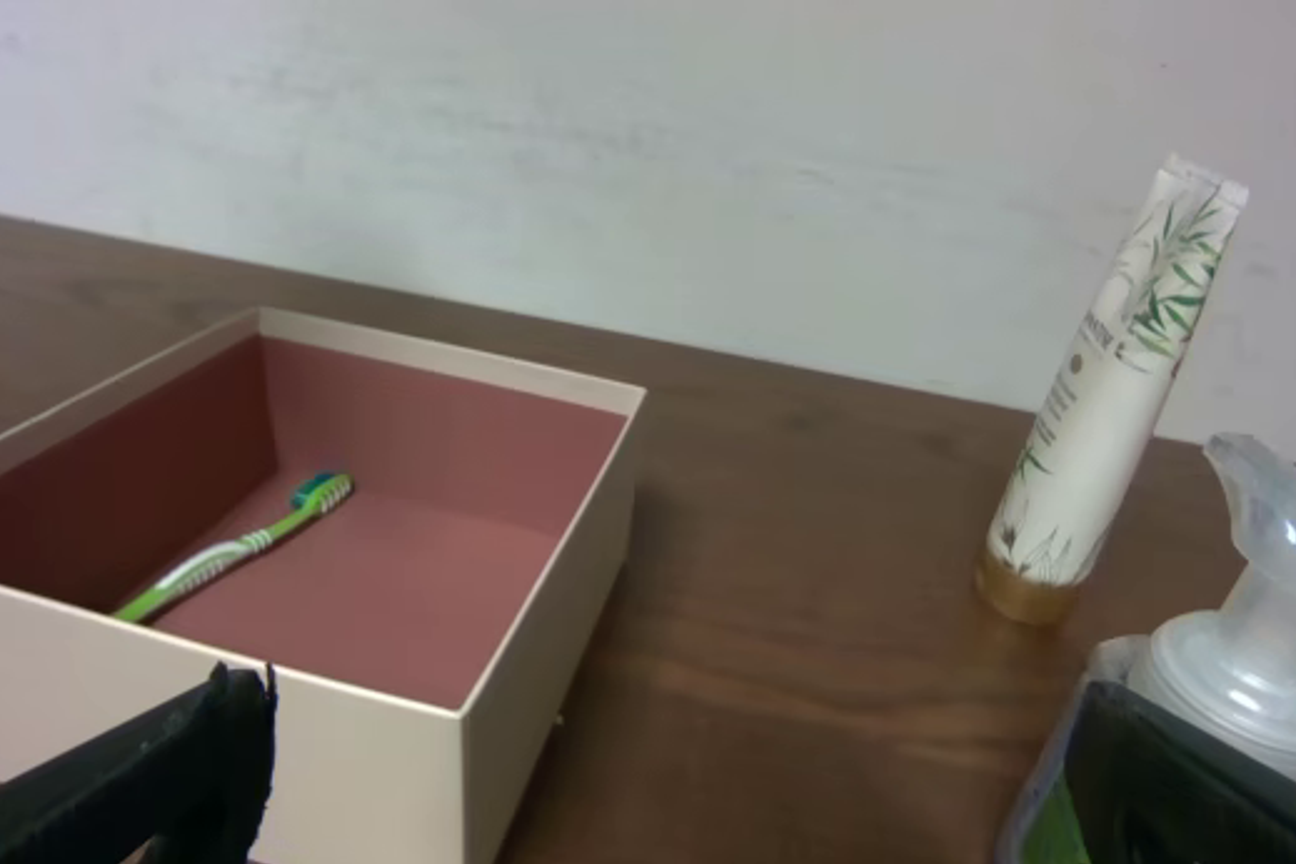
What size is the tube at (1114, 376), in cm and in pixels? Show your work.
Real size ~ 20.4 cm
Edges: (1009, 617), (1204, 171)
Size in pixels = sqrt((1204 - 1009)**2 + (617 - 171)**2) = 487 px
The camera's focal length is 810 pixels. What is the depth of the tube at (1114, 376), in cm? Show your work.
Distance from the camera = focal length * real size / size in pixels = 810 * 20.4 / 487 = 33.9 cm
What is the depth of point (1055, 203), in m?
0.52
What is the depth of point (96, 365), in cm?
48.6
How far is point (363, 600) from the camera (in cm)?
34.3
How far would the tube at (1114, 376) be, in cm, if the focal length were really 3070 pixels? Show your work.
Distance from the camera = focal length * real size / size in pixels = 3070 * 20.4 / 487 = 128.6 cm
